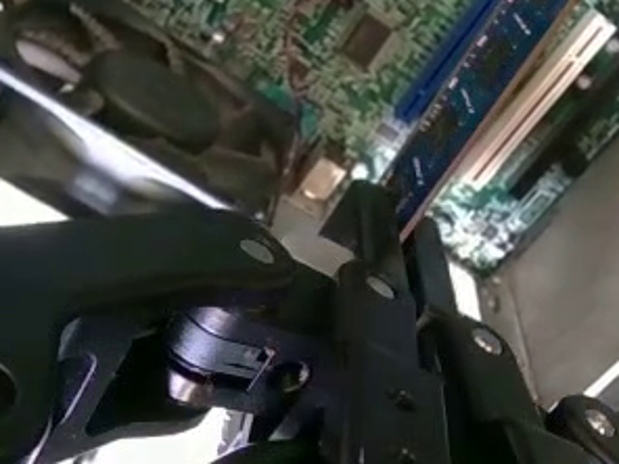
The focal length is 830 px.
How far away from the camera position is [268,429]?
0.113 metres

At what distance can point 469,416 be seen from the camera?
10.4 cm

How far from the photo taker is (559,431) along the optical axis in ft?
0.364

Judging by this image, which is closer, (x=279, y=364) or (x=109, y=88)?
(x=279, y=364)

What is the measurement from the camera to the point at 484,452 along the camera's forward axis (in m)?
0.097

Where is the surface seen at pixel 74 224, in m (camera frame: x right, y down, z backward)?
(-0.027, -0.001, -0.098)

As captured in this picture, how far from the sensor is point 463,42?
0.336 m

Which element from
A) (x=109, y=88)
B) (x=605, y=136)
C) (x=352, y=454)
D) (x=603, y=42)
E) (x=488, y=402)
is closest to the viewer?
(x=352, y=454)

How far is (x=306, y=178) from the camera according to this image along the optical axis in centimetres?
34.8

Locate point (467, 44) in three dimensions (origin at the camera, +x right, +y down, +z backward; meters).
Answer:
(0.064, -0.076, -0.336)

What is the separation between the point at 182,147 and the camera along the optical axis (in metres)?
0.245

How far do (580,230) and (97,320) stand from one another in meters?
0.289

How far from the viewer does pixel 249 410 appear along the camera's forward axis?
0.365 feet

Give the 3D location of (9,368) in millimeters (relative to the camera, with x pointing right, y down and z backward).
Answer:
(-27, 12, -74)

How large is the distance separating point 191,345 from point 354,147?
0.878 feet

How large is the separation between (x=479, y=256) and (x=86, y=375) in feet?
1.021

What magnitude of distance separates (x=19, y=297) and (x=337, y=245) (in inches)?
2.65

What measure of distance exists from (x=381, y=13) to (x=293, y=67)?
1.69 inches

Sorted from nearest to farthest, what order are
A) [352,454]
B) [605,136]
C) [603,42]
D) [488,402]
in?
[352,454] → [488,402] → [603,42] → [605,136]

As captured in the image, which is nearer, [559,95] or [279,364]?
[279,364]

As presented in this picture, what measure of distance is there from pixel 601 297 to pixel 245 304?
8.95 inches

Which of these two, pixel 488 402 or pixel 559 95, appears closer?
pixel 488 402

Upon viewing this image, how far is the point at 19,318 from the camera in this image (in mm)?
80
